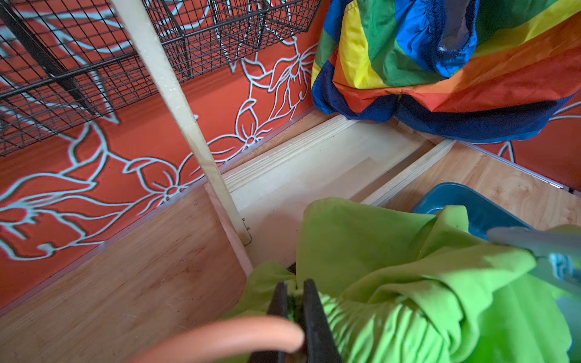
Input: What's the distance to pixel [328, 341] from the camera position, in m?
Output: 0.062 m.
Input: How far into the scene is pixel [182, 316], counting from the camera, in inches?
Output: Looks like 12.9 in.
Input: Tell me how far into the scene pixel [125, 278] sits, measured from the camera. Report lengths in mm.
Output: Maybe 367 mm.
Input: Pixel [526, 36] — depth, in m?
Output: About 0.289 m.
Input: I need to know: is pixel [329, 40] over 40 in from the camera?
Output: Nope.
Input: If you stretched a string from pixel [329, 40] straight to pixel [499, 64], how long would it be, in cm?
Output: 31.1 cm
